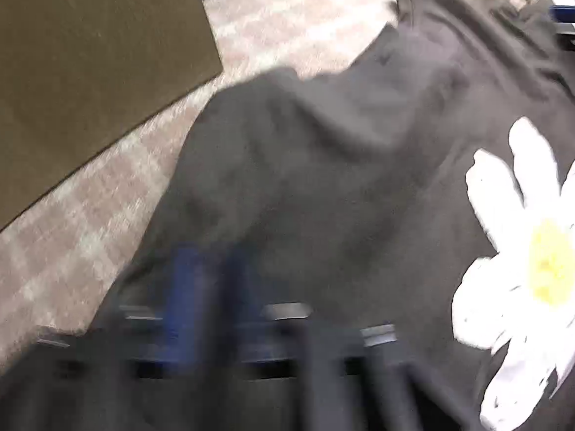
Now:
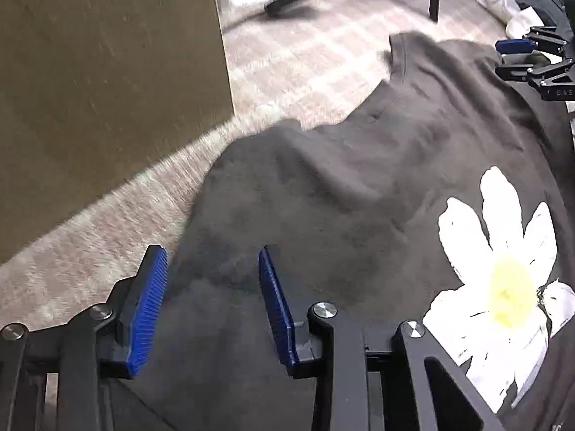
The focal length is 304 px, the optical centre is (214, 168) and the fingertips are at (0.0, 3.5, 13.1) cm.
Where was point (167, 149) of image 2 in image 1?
[150, 111]
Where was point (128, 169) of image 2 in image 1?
[109, 136]
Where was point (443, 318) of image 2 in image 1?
[478, 293]
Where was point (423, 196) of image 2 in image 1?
[447, 148]
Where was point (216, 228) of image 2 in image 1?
[200, 191]
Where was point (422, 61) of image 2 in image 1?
[432, 8]
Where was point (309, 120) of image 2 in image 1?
[308, 69]
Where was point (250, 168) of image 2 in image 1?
[237, 121]
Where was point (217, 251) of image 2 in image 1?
[202, 217]
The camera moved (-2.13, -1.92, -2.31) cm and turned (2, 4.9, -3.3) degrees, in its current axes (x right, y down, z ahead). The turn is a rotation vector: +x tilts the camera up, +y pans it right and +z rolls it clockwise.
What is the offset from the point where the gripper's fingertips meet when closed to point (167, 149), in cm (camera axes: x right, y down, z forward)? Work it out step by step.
In image 1: (150, 111)
Lens distortion: small
Without the rotation = (150, 111) rotated by (-2, -4.9, 3.3) degrees = (126, 116)
Disparity in x = 126 - 167 = -41 px
Pixels from centre = 126 - 214 = -88 px
Depth = (focal length · move right - pixels from centre · move ahead) / disparity = (304 · (-2.13) - (-88) · (-2.31)) / (-41) = (-647.52 - 203.28) / (-41) = -850.8 / (-41) = 20.8 cm
Right of the camera = (x - centre x) · depth / focal length = (167 - 214) · 20.8 / 304 = -3.2 cm
Down from the camera = (y - centre y) · depth / focal length = (149 - 168) · 20.8 / 304 = -1.3 cm
Offset = (right, down, depth) - fingertips = (-3.2, -1.3, 20.8) - (0.0, 3.5, 13.1) = (-3.2, -4.8, 7.7) cm
Between the fingers? no
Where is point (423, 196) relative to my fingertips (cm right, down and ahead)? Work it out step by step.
In image 1: (447, 148)
Lens distortion: too large to triangulate
Estimated depth ≈ 18.1 cm
Right of the camera ≈ 15.1 cm
Down from the camera ≈ 2.0 cm
Offset = (right, down, depth) - fingertips = (15.1, 2.0, 18.1) - (0.0, 3.5, 13.1) = (15.1, -1.5, 5.0) cm
Between the fingers? no
